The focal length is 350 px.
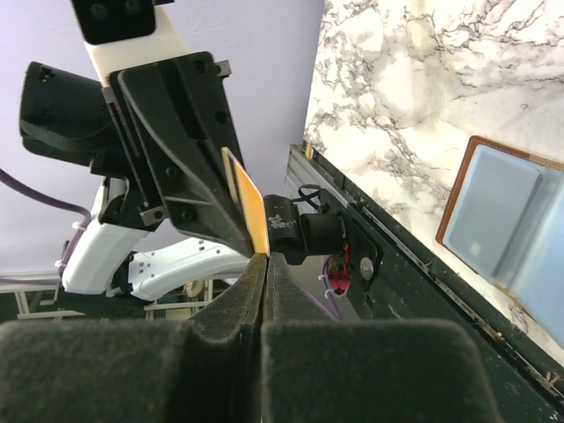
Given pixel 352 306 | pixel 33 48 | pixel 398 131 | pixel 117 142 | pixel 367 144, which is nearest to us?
pixel 117 142

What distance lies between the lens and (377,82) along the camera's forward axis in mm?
432

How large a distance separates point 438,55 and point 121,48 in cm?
28.4

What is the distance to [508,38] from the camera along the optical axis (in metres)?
0.26

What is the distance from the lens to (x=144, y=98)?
0.19 m

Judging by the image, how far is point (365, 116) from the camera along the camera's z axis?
0.46 meters

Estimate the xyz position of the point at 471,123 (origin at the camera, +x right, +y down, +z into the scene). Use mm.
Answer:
(162, -77, 296)

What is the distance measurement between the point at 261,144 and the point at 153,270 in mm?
357

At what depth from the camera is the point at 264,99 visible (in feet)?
2.24

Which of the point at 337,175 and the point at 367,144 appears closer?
the point at 367,144

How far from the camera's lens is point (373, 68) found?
1.452 feet

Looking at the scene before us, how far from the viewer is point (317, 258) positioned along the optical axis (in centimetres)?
62.3

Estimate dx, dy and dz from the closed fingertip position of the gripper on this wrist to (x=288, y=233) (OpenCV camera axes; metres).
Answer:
(0.012, 0.006, 0.299)

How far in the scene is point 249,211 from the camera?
0.17 m

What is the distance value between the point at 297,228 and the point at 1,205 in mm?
603

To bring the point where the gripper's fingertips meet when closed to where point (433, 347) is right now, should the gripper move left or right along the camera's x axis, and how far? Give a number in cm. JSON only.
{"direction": "right", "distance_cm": 2.0}

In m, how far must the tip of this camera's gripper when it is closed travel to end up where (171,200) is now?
0.09

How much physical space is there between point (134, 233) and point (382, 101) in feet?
1.08

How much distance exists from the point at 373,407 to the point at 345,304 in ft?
1.69

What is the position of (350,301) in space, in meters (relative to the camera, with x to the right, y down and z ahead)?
(0.096, 0.129, 0.506)

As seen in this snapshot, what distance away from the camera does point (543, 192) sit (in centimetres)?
22.8

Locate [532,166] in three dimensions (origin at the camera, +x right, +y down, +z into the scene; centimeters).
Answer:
(17.0, -3.2, 23.5)

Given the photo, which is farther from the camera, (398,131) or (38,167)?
(38,167)

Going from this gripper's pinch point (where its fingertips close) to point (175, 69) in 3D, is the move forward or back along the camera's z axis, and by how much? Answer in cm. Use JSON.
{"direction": "forward", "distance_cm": 5.0}

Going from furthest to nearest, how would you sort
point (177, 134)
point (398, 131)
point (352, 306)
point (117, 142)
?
1. point (352, 306)
2. point (398, 131)
3. point (117, 142)
4. point (177, 134)

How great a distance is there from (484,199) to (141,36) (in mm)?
269

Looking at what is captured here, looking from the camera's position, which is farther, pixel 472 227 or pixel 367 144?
pixel 367 144
